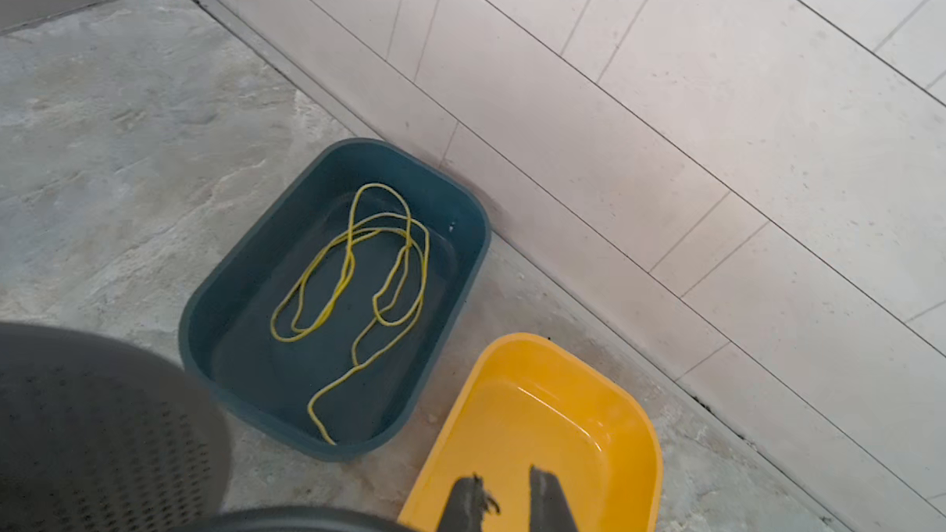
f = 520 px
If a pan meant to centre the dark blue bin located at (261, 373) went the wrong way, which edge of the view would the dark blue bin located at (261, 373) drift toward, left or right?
left
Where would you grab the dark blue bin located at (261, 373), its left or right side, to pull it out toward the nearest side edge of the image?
left
